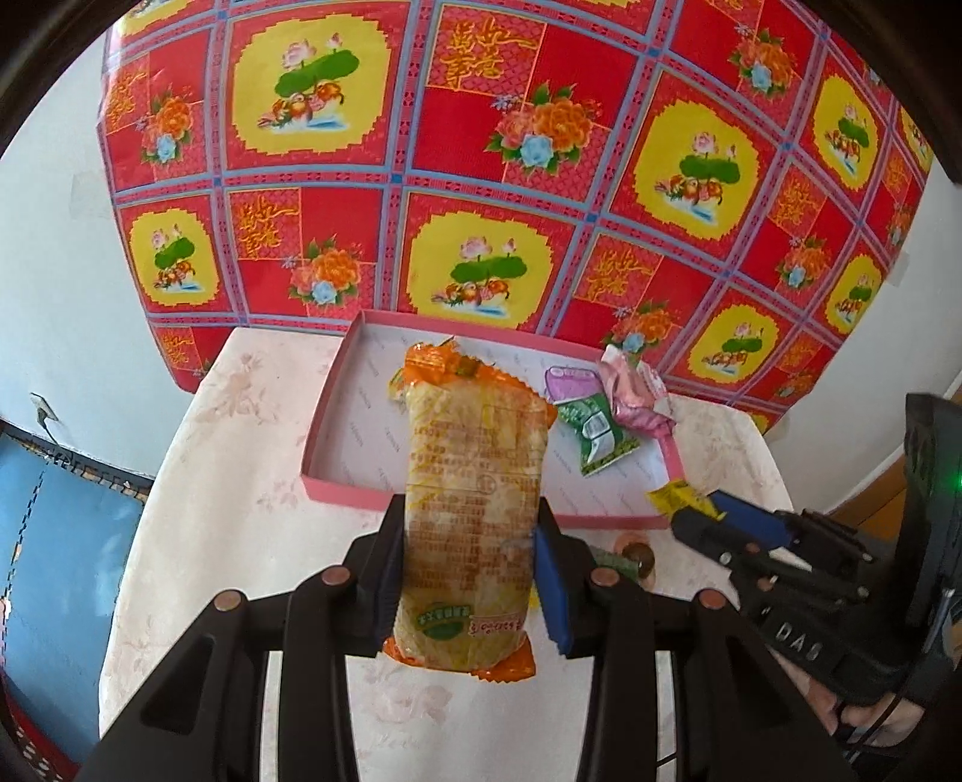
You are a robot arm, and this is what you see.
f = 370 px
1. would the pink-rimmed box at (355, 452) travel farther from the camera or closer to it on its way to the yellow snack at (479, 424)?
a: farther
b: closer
b
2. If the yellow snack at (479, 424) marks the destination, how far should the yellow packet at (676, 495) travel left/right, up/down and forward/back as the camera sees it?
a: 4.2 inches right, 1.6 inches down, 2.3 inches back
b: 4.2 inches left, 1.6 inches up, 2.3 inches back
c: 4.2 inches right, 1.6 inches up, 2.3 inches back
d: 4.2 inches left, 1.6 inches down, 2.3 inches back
b
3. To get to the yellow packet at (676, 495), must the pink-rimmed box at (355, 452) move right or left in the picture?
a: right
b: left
a
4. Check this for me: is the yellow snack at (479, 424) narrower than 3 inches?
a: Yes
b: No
a
